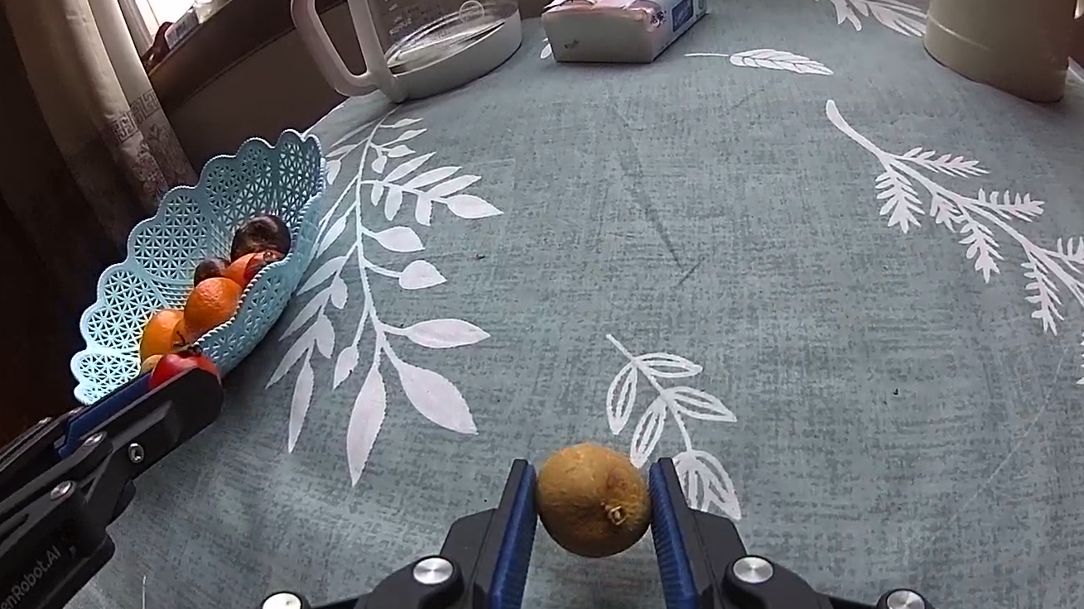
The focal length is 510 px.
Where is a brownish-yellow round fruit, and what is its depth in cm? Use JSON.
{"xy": [594, 509], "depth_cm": 10.8}
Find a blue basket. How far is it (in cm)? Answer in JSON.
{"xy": [194, 222], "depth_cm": 28.8}
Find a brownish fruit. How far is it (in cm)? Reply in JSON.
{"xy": [263, 232], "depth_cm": 25.6}
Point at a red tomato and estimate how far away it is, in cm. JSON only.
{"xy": [171, 363], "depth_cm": 12.3}
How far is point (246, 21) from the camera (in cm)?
56.0
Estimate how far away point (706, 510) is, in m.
0.14
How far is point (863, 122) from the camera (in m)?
0.23
